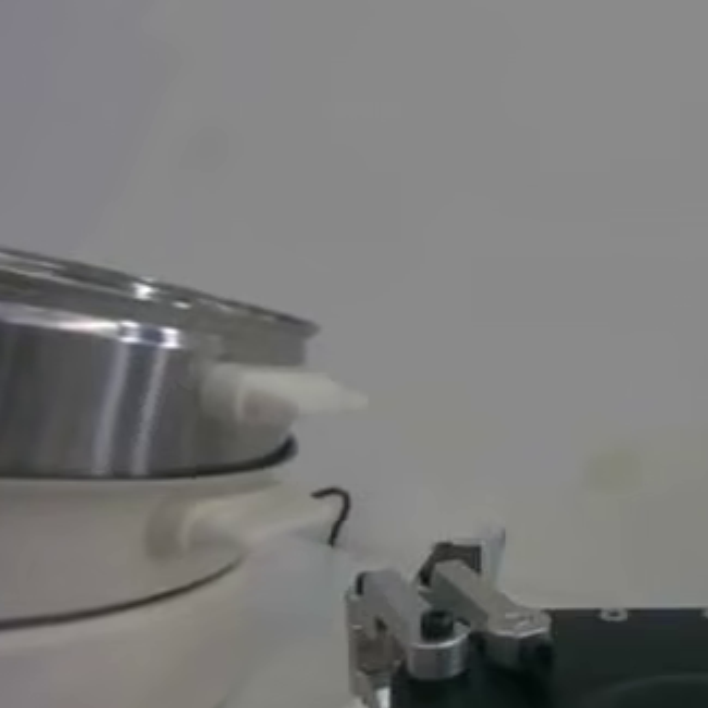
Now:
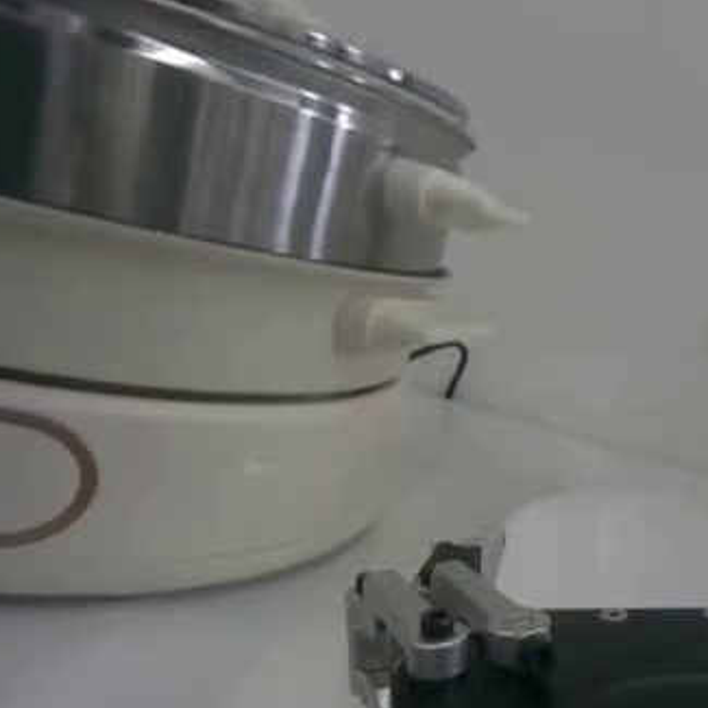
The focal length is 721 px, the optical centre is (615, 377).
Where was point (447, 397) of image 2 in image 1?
[330, 543]
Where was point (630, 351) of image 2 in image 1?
[515, 486]
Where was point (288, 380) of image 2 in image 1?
[106, 593]
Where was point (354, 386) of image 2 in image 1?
[184, 585]
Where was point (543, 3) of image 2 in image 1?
[423, 159]
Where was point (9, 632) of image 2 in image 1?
out of view
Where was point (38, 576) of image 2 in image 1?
out of view
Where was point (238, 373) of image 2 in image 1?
[46, 595]
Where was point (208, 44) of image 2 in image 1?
[15, 293]
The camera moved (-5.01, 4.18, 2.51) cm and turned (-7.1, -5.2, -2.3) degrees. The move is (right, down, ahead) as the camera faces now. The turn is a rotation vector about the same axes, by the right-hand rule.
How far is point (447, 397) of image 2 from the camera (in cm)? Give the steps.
In image 1: (330, 543)
Lens distortion: small
Corrected for the turn = (330, 543) rotated by (7.1, 5.2, 2.3) degrees = (404, 438)
Shift in x = 404 − 447 = -43 px
Pixels from centre = 404 − 615 = -211 px
Depth = (focal length × move right − pixels from centre × move ahead) ÷ shift = (721 × (-5.01) − (-211) × 2.51) ÷ (-43) = (-3612.21 − (-529.61)) ÷ (-43) = -3082.6 ÷ (-43) = 71.7 cm
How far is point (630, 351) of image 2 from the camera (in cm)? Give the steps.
In image 1: (515, 486)
Lens distortion: small
Corrected for the turn = (515, 486) rotated by (7.1, 5.2, 2.3) degrees = (579, 393)
Shift in x = 579 − 630 = -51 px
Pixels from centre = 579 − 615 = -36 px
Depth = (focal length × move right − pixels from centre × move ahead) ÷ shift = (721 × (-5.01) − (-36) × 2.51) ÷ (-51) = (-3612.21 − (-90.36)) ÷ (-51) = -3521.85 ÷ (-51) = 69.1 cm
